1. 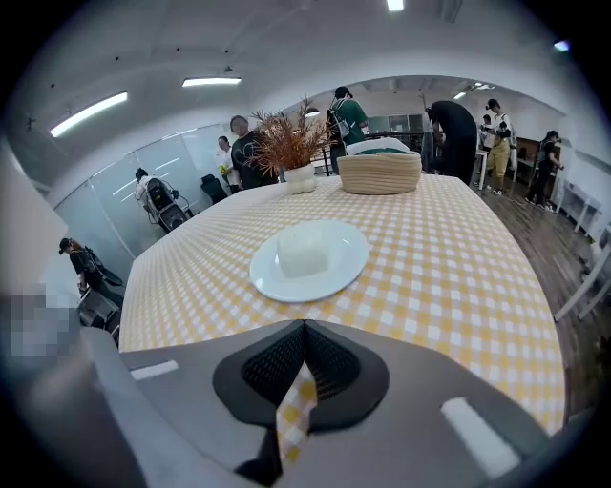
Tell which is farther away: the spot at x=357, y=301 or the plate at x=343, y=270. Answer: The plate at x=343, y=270 lies farther out.
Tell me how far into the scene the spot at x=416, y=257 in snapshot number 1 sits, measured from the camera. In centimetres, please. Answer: About 14.1 cm from the camera.
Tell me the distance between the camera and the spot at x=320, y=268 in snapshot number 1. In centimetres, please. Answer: Approximately 16.3 cm.
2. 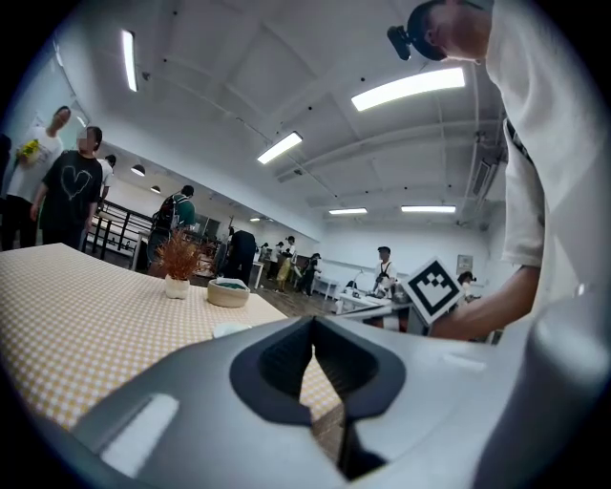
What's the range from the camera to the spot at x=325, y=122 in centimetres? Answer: Close to 219.9 cm.
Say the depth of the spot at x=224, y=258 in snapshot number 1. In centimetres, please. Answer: Maybe 24.8 cm.
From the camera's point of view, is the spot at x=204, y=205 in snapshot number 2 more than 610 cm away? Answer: No
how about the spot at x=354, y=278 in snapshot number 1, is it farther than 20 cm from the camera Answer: No
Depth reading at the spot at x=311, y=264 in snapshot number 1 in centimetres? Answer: Close to 16.0 cm.
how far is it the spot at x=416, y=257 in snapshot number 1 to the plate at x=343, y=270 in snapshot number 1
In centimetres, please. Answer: It's about 8.8 cm.
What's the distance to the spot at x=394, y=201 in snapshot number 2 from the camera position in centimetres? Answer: It's about 362.9 cm away.
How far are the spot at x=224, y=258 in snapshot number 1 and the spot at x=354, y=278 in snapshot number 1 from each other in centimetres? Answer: Approximately 23.1 cm.
